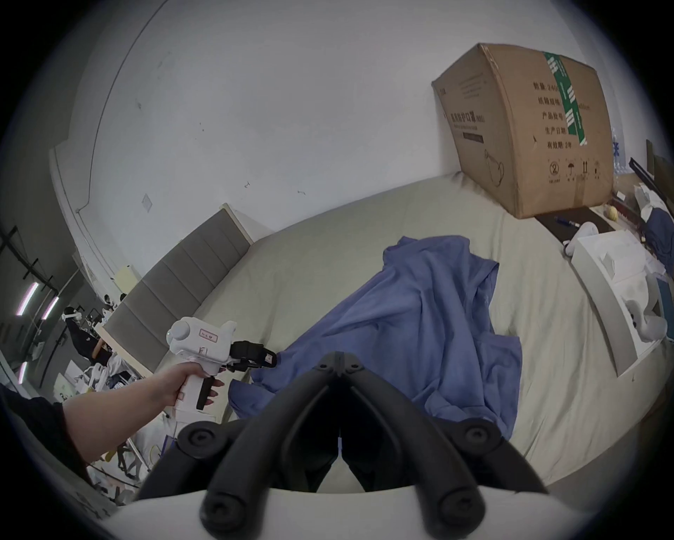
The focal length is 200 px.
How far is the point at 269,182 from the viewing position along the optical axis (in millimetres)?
1166

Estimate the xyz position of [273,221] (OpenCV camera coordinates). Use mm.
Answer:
(-450, -349, 1352)

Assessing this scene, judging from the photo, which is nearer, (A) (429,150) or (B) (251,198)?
(A) (429,150)

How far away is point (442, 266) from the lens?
40.1 cm

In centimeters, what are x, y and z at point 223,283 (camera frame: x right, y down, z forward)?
(-66.2, 7.5, 105.3)

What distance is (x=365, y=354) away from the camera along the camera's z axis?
34.2 centimetres

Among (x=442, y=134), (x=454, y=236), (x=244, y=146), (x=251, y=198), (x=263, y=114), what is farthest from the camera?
(x=251, y=198)

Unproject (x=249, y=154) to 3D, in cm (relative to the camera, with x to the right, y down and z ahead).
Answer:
(-55.1, -73.3, 105.4)

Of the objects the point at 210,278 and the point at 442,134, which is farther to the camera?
the point at 210,278

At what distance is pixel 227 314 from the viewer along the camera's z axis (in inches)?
28.31

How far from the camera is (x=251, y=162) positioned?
3.569 feet

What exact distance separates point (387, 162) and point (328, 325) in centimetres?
91.2

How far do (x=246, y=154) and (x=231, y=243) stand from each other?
623mm

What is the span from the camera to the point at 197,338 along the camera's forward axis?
0.290 m

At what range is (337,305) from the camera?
18.90 inches

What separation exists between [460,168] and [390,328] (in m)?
1.001

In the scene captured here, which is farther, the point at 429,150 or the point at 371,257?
the point at 429,150

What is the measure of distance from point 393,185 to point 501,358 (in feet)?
3.345

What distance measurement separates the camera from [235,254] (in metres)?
1.300

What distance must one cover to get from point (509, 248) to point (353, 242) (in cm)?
50.2

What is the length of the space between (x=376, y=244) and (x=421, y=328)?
14.14 inches

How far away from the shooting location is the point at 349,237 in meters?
0.755

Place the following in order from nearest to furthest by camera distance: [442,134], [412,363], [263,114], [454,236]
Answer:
[412,363], [454,236], [442,134], [263,114]
